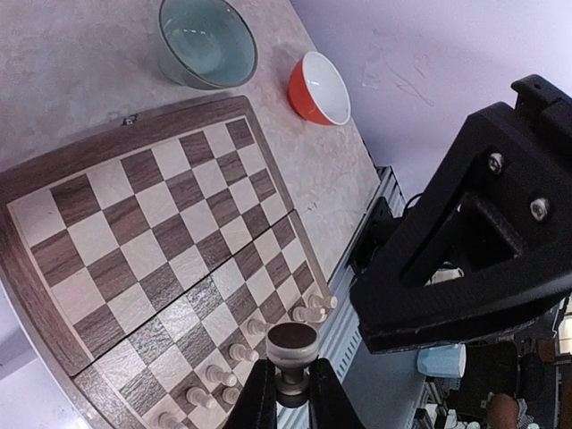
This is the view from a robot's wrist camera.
Prompt: How much depth separates pixel (289, 28) from pixel (315, 37) (cm)?
Response: About 11.7 centimetres.

Prompt: Measure pixel (144, 178) to pixel (289, 28), straight line. Use cm.
Response: About 40.7 centimetres.

Prompt: Can you tell how far pixel (212, 134) is from the camera (cm)?
Response: About 29.5 centimetres.

Prompt: What distance is pixel (152, 187) from the camera at (cm)?
Response: About 23.9 centimetres.

Prompt: How far away from the viewer does pixel (144, 178) sit (cm)?
Response: About 23.4 centimetres.

Prompt: Could you work out the distance between pixel (152, 187) and pixel (46, 130) (cm)?
Response: About 10.3 centimetres.

